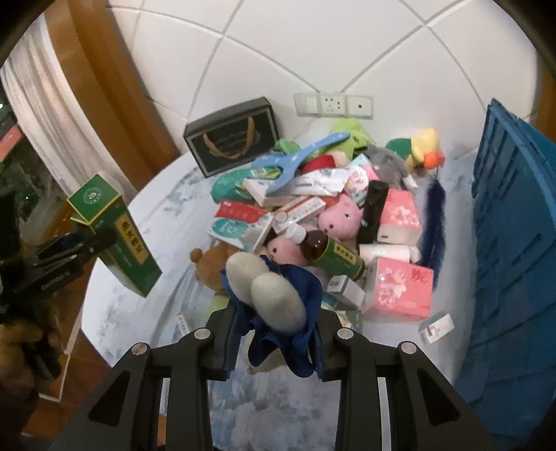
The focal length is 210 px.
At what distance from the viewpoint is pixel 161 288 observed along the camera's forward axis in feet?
1.53

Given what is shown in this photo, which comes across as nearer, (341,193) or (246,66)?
(341,193)

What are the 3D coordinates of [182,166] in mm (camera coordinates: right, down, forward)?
(-373, -288, 792)

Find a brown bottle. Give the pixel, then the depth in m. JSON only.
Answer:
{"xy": [326, 253], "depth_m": 0.306}

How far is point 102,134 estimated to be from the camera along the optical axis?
29.69 inches

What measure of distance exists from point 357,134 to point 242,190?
0.30 m

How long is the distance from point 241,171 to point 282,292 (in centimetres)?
40.9

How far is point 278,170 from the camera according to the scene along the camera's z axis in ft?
1.47

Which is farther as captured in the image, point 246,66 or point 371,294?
point 246,66

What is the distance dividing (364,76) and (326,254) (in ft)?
1.77

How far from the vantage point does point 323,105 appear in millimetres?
575

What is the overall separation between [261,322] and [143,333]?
1.533 ft

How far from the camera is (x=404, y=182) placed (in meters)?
0.41

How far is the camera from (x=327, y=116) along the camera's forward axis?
60.2 cm

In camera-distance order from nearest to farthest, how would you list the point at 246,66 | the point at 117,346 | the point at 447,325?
the point at 447,325
the point at 117,346
the point at 246,66

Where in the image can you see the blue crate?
(514, 243)

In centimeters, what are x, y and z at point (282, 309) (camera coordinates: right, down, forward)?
(0.3, 2.9, 8.3)

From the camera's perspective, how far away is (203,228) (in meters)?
0.55

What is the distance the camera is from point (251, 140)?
61.1cm

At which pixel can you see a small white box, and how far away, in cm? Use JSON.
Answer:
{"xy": [435, 328], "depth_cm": 26.2}
